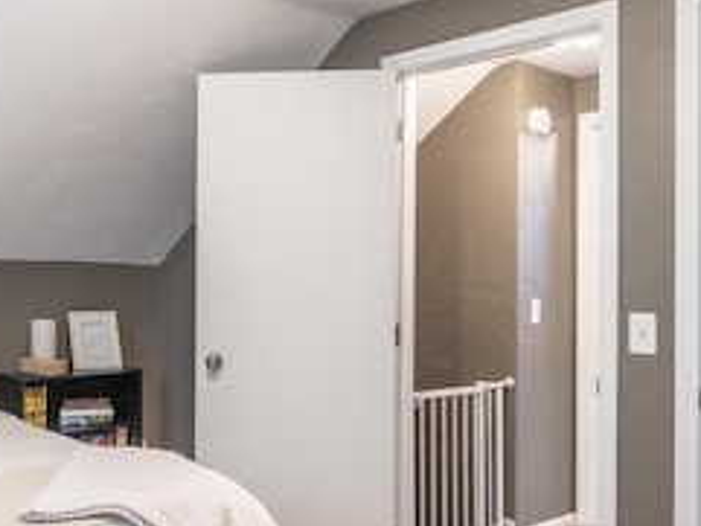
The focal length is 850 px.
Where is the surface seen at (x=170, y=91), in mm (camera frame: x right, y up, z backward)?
(-733, 687, -3352)

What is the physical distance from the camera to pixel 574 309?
4700mm

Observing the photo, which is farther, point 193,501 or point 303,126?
point 303,126

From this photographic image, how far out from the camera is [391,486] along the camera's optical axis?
3311 millimetres

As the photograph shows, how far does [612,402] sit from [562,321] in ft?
6.17

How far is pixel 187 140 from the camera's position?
3667 millimetres

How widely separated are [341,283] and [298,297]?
0.56ft

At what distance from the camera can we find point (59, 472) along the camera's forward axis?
1999 millimetres

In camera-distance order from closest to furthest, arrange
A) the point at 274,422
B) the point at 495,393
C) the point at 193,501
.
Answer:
the point at 193,501 < the point at 274,422 < the point at 495,393

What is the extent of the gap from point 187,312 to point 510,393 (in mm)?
1590

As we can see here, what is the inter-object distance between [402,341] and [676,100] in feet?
4.15

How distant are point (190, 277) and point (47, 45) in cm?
164

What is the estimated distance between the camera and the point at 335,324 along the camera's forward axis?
3258mm

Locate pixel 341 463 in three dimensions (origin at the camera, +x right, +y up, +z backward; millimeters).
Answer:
(-53, -757, -3260)

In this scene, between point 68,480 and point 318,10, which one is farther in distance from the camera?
point 318,10

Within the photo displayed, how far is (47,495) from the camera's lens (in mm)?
1777

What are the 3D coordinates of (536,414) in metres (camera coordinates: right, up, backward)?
(0.86, -0.74, -4.40)

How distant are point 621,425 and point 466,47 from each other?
136 centimetres

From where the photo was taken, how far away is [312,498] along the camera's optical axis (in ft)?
10.6

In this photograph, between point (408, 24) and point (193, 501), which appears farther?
point (408, 24)

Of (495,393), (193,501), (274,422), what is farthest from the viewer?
(495,393)

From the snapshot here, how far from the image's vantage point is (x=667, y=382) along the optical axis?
266 centimetres

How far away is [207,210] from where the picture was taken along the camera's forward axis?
325 centimetres
